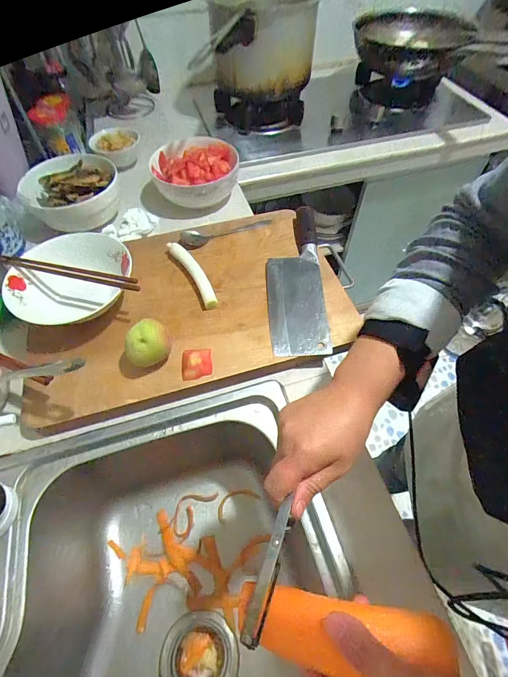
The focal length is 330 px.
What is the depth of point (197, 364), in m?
0.448
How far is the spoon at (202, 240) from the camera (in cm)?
60.9
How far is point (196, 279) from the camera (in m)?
0.527
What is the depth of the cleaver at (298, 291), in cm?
54.3
